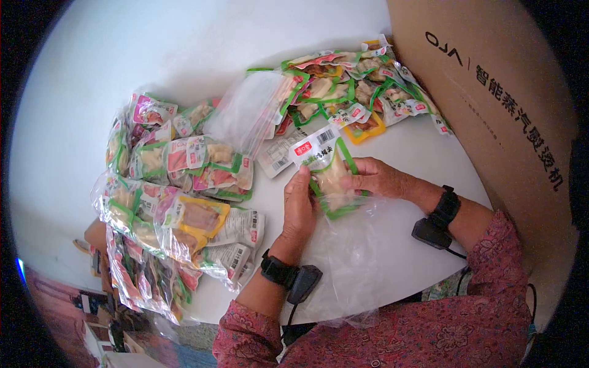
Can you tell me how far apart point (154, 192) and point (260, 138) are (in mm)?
276

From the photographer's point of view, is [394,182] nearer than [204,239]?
Yes

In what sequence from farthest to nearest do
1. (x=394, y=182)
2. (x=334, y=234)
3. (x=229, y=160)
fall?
(x=229, y=160) → (x=334, y=234) → (x=394, y=182)

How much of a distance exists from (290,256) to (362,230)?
12.4 cm

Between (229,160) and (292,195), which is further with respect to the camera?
(229,160)

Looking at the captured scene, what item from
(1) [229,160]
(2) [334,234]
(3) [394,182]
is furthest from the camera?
(1) [229,160]

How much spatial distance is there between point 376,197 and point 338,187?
0.062m

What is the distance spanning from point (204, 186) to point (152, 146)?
0.653 feet

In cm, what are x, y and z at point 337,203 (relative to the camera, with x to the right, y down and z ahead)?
(6.4, 3.0, 29.4)

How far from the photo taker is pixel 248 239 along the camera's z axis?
320mm

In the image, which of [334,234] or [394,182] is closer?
[394,182]

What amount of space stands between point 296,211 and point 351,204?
94 millimetres

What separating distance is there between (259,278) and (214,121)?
348 mm

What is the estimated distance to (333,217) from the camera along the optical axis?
30.8cm

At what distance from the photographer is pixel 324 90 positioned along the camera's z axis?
0.370m

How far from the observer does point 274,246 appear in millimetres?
283

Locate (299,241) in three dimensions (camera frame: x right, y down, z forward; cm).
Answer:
(0.4, 8.9, 28.1)

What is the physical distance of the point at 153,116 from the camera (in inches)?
15.16

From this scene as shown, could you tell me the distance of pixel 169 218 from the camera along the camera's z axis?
30.0cm

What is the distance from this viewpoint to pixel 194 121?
0.423 metres

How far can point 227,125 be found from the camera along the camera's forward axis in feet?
1.269

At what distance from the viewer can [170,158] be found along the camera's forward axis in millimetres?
336

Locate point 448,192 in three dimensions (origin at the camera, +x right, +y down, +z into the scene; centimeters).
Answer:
(23.7, 1.3, 22.6)
